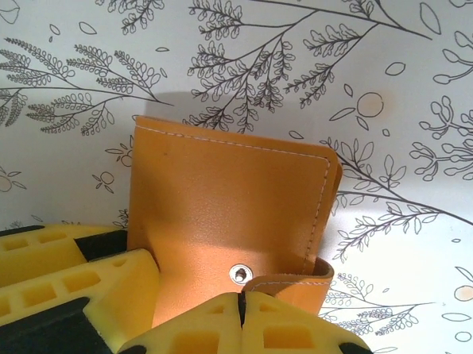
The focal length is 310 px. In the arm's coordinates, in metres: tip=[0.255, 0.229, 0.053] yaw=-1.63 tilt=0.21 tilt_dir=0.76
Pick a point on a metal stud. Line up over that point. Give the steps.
Metal stud: pixel (239, 274)
Going straight down, the gripper lands at: (250, 266)
Error right in the image ≈ -0.005 m
Error up in the image ≈ -0.004 m
Image right, in the arm's axes = (cos(yaw), sin(yaw)) = (cos(-1.63), sin(-1.63)) = (-0.059, -0.998)
Image up, in the arm's axes = (-sin(yaw), cos(yaw)) = (0.998, -0.059)
Move = error right × image right + error up × image up = -0.005 × (-0.059, -0.998) + (-0.004) × (0.998, -0.059) = (-0.004, 0.005) m
Target = tip + move = (0.255, 0.229) + (-0.004, 0.005) = (0.251, 0.234) m
Distance to move = √((-0.004)² + 0.005²) = 0.006 m
Lined up before moving (within 0.02 m)? 0.006 < 0.02, so yes
